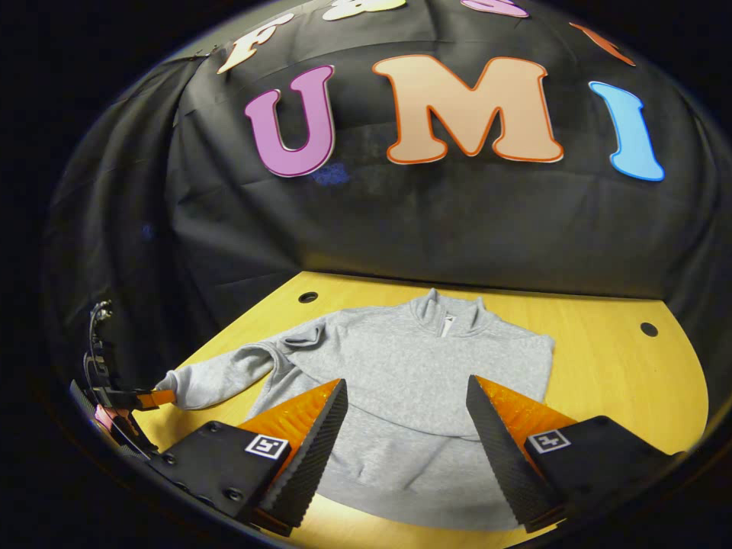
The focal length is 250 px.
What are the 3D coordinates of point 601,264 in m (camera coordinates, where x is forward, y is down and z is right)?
(0.354, -0.030, 0.514)

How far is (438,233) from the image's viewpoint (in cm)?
51.8

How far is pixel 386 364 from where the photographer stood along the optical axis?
1.316ft

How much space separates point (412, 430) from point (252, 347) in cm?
32.3

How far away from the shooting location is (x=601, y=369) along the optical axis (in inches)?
9.16

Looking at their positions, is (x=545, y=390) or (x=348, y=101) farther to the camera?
(x=348, y=101)

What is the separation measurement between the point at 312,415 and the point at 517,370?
340 mm

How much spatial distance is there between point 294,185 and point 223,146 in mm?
328

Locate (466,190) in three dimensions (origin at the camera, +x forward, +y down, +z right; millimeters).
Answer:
(447, -200, 200)

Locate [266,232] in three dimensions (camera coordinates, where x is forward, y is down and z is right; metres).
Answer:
(0.734, -0.150, -0.323)

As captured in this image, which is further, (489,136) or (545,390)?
(489,136)

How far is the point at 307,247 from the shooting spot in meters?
0.699

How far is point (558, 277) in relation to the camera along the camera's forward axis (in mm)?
425

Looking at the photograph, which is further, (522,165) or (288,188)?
(288,188)

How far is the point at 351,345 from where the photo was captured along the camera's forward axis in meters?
0.463

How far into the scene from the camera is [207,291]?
2.806ft

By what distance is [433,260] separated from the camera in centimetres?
55.6

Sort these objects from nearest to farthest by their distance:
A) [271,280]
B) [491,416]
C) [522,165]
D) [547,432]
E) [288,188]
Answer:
[547,432] → [491,416] → [522,165] → [288,188] → [271,280]

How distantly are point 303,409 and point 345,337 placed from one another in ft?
1.275

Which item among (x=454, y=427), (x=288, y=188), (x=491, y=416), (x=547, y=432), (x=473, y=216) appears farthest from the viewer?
(x=288, y=188)

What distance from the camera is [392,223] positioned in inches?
21.62

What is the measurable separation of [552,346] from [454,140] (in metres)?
0.481

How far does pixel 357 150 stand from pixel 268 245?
444 mm
